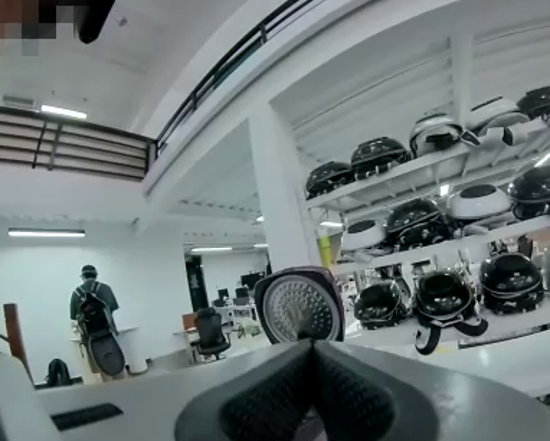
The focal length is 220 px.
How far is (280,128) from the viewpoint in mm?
1511

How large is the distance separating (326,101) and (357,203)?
1054 millimetres

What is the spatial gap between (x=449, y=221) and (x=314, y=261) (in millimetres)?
801

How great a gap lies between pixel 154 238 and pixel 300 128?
12.262 ft

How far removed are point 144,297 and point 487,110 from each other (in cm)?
514.7

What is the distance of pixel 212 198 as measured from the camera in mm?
3759

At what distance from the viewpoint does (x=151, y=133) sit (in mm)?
4884

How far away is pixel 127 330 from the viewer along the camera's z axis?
10.629ft

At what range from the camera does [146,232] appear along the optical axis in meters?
4.293

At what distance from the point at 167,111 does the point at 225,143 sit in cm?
364.3

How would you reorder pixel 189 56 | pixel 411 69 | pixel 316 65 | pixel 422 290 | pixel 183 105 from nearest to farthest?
pixel 422 290 → pixel 316 65 → pixel 411 69 → pixel 183 105 → pixel 189 56

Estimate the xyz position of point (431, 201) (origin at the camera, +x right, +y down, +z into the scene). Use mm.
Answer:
(819, -116, 973)

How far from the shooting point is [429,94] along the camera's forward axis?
175.8 cm

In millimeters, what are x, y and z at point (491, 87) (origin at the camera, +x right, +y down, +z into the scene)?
(2261, -1541, 1476)

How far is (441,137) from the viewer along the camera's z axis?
31.27 inches

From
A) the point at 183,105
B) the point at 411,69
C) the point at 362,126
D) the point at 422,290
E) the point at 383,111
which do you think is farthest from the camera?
the point at 183,105

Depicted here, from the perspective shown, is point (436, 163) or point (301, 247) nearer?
point (436, 163)

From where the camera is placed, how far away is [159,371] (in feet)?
10.852

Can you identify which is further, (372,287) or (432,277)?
(372,287)

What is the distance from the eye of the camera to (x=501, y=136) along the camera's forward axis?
59.8 cm

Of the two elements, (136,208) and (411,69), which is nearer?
(411,69)

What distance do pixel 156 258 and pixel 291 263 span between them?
13.090 feet

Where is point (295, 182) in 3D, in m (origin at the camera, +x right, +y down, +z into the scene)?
(0.136, -0.257, 1.453)
